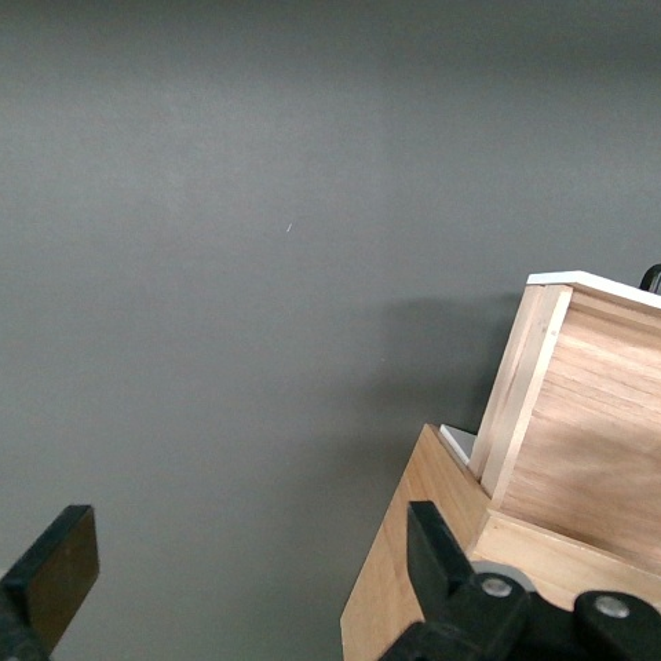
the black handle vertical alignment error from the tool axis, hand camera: 9 cm up
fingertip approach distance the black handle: 28 cm
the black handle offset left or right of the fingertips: 31 cm to the right
